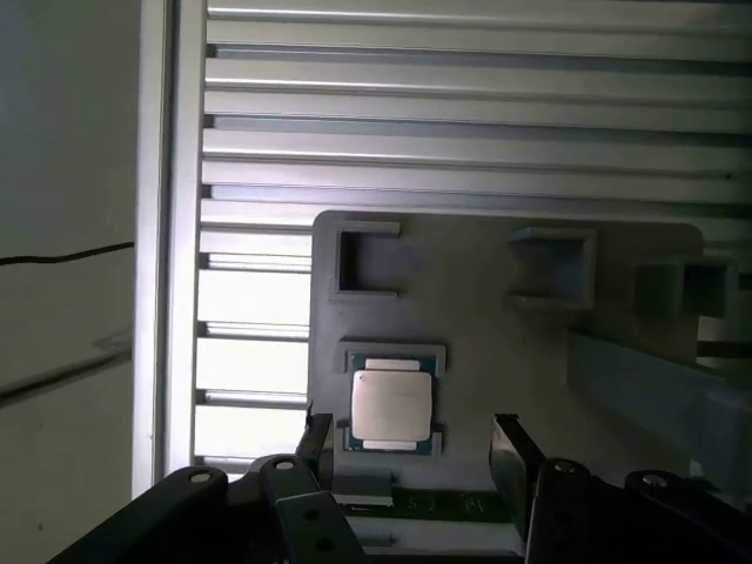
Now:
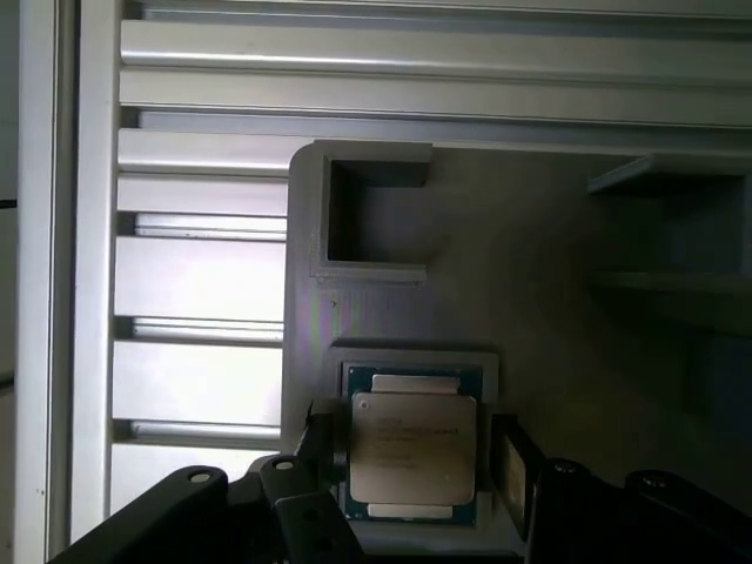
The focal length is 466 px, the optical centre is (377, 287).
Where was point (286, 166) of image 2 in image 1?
[310, 223]
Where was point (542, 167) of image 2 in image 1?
[475, 225]
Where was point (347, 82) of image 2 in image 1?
[350, 169]
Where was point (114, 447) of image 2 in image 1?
[197, 407]
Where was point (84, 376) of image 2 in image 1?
[176, 361]
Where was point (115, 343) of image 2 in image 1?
[198, 339]
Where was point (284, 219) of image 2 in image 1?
[309, 258]
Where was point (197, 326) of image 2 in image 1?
[251, 327]
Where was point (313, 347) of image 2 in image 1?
[328, 342]
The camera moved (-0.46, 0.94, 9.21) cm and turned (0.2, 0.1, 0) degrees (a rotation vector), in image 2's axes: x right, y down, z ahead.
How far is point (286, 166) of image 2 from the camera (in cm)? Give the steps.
In image 1: (310, 223)
Lens distortion: small
Corrected for the turn = (310, 223) rotated by (-0.2, -0.1, 0) degrees = (309, 225)
Disparity in y = 225 - 166 = 59 px
Pixels from centre = 225 - 287 = -62 px
Depth = (focal length * move down - pixels from centre * move ahead) / disparity = (466 * 0.94 - (-62) * 9.21) / 59 = (438.04 - (-571.02)) / 59 = 1009.06 / 59 = 17.1 cm
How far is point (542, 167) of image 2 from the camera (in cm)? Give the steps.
In image 1: (475, 225)
Lens distortion: small
Corrected for the turn = (475, 225) rotated by (-0.2, -0.1, 0) degrees = (474, 227)
Disparity in x = 474 - 542 = -68 px
Pixels from centre = 474 - 377 = 97 px
Depth = (focal length * move right - pixels from centre * move ahead) / disparity = (466 * (-0.46) - 97 * 9.21) / (-68) = (-214.36 - 893.37) / (-68) = -1107.73 / (-68) = 16.3 cm
